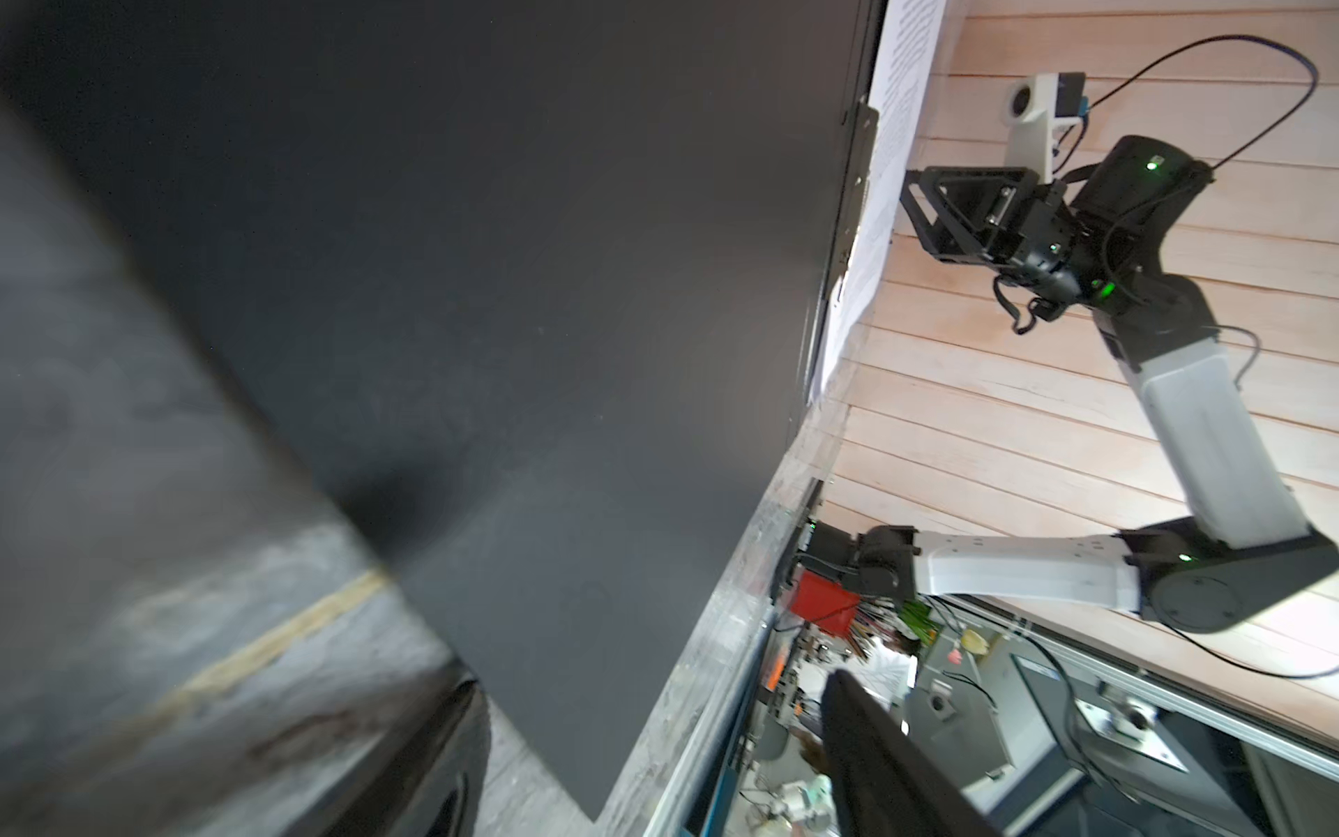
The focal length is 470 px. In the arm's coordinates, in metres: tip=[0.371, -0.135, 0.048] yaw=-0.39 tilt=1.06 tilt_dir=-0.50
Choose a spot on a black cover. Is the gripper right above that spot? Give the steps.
Black cover: at (481, 222)
Spot straight below the gripper: (535, 632)
Offset right in the image: about -0.003 m
Offset up in the image: about 0.083 m
Image right, in the arm's axes = (cos(yaw), sin(yaw)) = (cos(-0.39), sin(-0.39)) = (0.925, -0.380)
Image up, in the arm's axes = (-sin(yaw), cos(yaw)) = (0.380, 0.925)
Move = offset right * image right + offset up * image up = -0.003 * (0.925, -0.380) + 0.083 * (0.380, 0.925) = (0.029, 0.078) m
New position = tip + move = (0.371, -0.135) + (0.029, 0.078) = (0.400, -0.057) m
Length of the move = sqrt(0.029^2 + 0.078^2) = 0.083 m
Lined up (within 0.02 m)? 0.083 >= 0.02, so no
